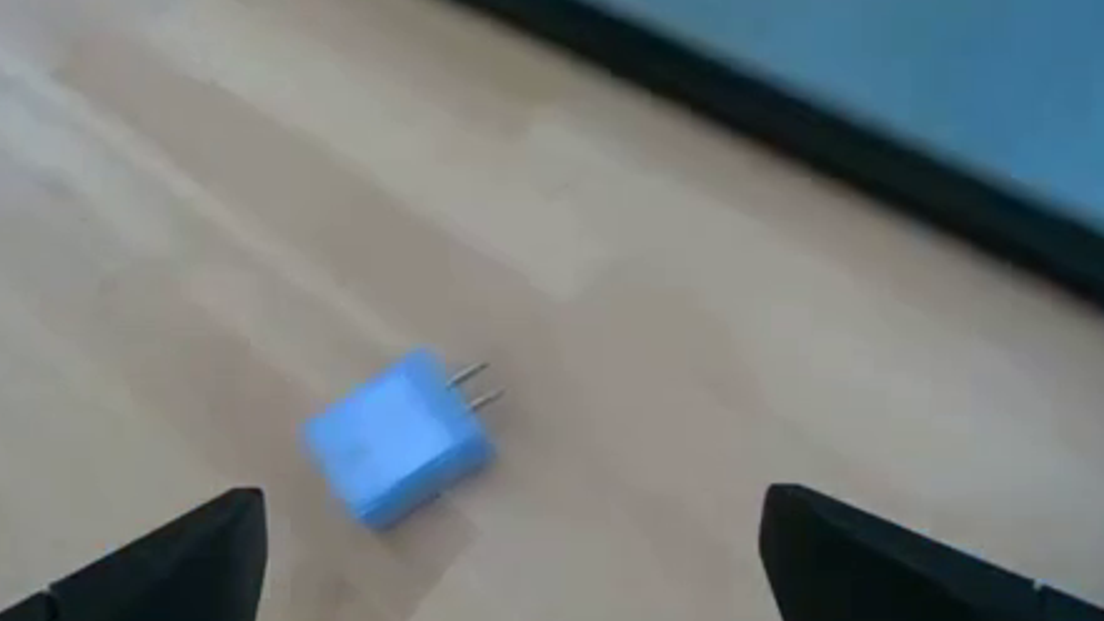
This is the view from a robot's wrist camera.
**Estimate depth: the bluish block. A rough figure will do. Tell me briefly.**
Its depth is about 29 cm.

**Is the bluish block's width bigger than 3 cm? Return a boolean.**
true

